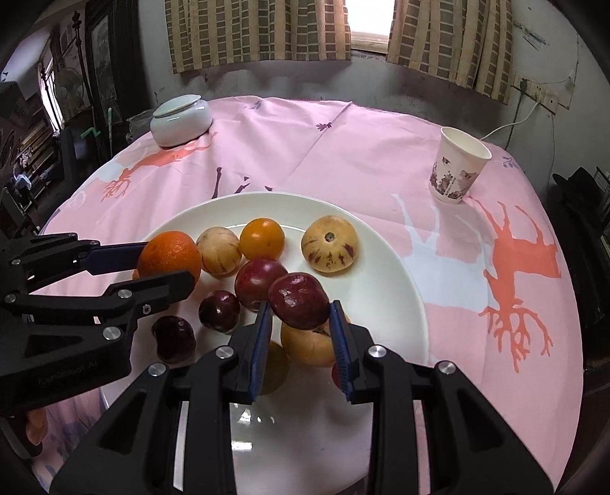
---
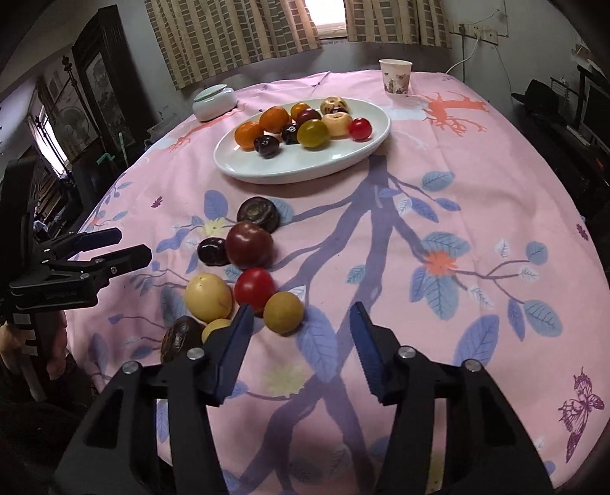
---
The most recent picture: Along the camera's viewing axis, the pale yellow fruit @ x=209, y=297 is 16.0 centimetres out.
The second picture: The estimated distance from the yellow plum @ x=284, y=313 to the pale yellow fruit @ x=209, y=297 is 5.9 centimetres.
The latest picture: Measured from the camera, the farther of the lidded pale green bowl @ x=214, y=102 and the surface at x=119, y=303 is the lidded pale green bowl @ x=214, y=102.
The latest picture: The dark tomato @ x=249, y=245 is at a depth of 17.9 centimetres.
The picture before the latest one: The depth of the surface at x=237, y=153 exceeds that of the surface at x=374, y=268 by 15.8 centimetres.
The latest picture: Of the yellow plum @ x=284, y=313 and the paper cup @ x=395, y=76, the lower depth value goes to the yellow plum.
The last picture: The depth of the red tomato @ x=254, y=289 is 16.0 centimetres.
